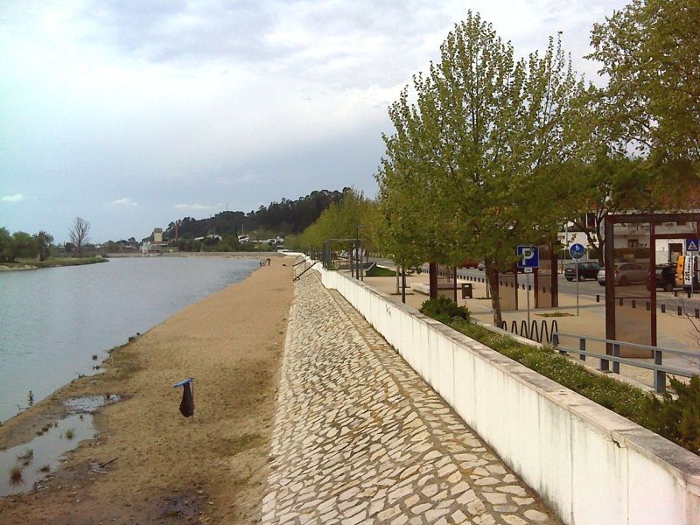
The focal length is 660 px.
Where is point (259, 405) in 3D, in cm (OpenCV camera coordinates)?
(-227, 359, 1650)

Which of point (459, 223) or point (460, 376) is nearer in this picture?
point (460, 376)

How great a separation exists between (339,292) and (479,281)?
11.4m

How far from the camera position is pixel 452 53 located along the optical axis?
604 inches

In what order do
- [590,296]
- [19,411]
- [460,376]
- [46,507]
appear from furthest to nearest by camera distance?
[590,296]
[19,411]
[46,507]
[460,376]

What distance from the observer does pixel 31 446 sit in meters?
14.5

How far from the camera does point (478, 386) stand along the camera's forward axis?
8.08 metres

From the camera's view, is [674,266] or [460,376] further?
[674,266]

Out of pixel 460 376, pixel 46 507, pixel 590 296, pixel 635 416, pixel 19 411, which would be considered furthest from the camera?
pixel 590 296

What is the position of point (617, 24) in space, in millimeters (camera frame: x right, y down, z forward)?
(4960, -4425, 12195)

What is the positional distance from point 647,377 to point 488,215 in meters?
4.86

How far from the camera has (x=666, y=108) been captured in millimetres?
9812

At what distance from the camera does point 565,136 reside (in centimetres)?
1491

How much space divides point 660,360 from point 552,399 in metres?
4.46

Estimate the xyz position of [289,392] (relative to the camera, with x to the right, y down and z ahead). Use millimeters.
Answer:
(-1507, 3219, 16281)

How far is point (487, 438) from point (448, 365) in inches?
79.8

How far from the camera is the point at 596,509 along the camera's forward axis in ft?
16.0

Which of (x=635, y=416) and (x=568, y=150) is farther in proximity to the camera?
(x=568, y=150)

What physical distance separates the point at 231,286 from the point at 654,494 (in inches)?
2701

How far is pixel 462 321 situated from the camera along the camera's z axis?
12.9m

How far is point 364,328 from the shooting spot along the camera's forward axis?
19656 millimetres

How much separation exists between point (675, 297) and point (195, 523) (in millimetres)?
23901

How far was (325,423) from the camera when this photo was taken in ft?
39.1
